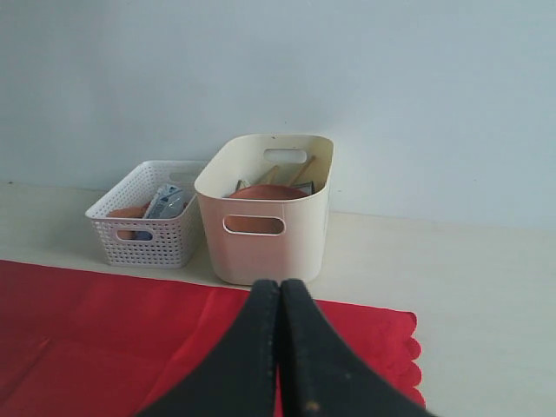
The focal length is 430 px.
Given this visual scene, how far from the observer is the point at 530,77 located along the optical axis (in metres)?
0.585

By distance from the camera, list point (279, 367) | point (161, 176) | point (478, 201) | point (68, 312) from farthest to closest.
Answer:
1. point (161, 176)
2. point (478, 201)
3. point (68, 312)
4. point (279, 367)

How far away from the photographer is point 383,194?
0.731 meters

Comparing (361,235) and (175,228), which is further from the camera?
(361,235)

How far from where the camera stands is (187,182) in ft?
2.657

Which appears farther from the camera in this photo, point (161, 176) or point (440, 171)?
point (161, 176)

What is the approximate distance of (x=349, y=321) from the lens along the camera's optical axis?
0.504m

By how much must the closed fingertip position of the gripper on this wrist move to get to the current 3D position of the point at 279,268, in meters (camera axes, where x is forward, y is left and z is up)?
(0.445, -0.002, -0.068)

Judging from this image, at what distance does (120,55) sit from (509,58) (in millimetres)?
610

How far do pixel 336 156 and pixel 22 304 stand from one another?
508mm

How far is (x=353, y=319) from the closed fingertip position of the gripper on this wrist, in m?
0.414

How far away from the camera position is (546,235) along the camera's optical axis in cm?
66.8

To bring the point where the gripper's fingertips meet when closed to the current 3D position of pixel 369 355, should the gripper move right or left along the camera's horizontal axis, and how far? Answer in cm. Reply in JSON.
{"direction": "right", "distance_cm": 9.8}

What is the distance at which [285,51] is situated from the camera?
66.3cm

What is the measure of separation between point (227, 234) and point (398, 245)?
0.278 m

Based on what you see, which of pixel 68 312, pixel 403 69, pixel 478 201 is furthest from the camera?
pixel 478 201

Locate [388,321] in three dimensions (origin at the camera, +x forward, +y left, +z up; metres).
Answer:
(0.505, -0.132, -0.152)

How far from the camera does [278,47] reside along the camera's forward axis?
66.3cm

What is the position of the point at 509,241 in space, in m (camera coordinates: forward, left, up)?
(0.659, -0.356, -0.077)

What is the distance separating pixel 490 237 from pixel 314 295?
0.308 meters

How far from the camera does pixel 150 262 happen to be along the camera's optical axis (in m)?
0.644

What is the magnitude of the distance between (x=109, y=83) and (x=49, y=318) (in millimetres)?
428

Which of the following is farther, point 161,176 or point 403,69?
point 161,176

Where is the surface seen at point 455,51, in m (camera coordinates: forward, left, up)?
(0.596, -0.247, 0.193)

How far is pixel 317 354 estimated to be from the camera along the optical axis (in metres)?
0.079

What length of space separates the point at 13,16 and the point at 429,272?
2.701ft

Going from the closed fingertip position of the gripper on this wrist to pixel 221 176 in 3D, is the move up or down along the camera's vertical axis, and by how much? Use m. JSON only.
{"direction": "up", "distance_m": 0.057}
